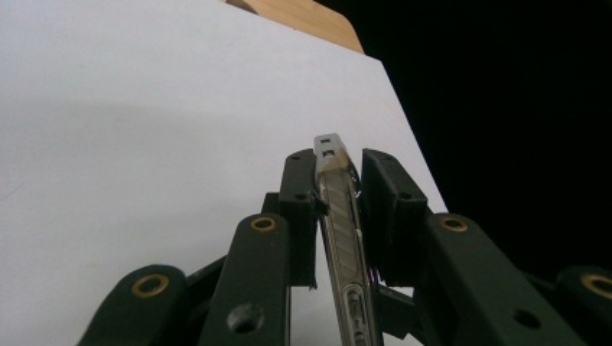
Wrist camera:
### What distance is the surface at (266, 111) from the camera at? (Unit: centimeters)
27.2 cm

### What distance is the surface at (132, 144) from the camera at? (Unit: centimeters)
18.3 cm

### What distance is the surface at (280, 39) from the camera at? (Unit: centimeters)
33.1 cm

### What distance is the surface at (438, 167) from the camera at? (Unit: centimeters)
76.1 cm

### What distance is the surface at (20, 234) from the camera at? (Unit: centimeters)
13.4 cm

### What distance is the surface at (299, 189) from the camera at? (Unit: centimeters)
8.5 cm

